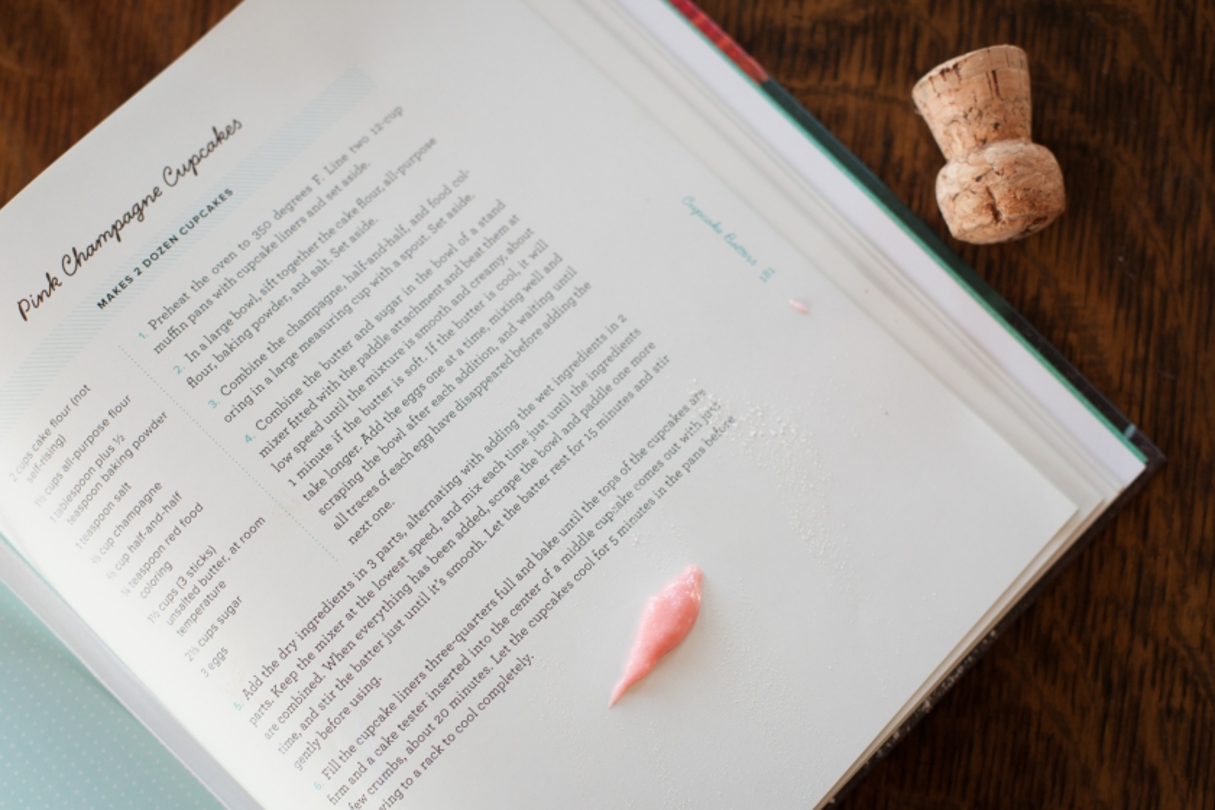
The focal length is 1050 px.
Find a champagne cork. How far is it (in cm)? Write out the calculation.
Pixel: (988, 148)
Opposite edges: (966, 54), (1011, 239)
Apparent size = sqrt((1011 - 966)^2 + (239 - 54)^2) = 190 px
Actual size: about 4.5 cm
Distance = focal length * actual size / apparent size = 1050 * 4.5 / 190 = 24.9 cm
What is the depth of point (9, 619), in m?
0.254
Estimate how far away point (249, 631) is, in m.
0.248
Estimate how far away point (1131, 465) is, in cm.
26.1
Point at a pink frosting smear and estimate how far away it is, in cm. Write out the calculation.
Pixel: (661, 627)
Opposite edges: (609, 706), (699, 569)
Apparent size = sqrt((699 - 609)^2 + (706 - 569)^2) = 164 px
Actual size: about 3.9 cm
Distance = focal length * actual size / apparent size = 1050 * 3.9 / 164 = 25.0 cm
